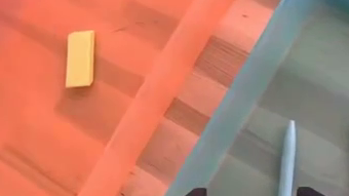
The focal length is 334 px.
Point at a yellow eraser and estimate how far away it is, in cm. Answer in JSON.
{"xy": [81, 59], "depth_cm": 26.9}
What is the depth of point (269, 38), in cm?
20.2
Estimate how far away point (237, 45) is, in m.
0.264
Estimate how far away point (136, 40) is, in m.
0.274
